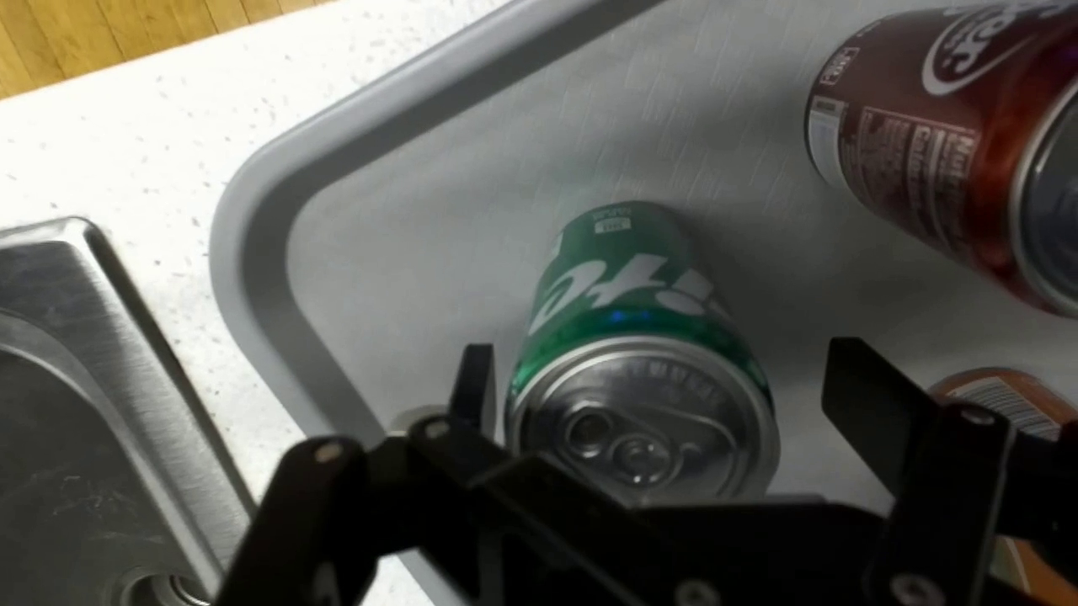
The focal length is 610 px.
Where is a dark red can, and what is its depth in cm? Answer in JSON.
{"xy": [941, 116], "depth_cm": 12.1}
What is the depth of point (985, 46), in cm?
11.7
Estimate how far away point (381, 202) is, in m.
0.214
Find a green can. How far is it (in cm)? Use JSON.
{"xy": [642, 396], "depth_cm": 12.3}
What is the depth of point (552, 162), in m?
0.206
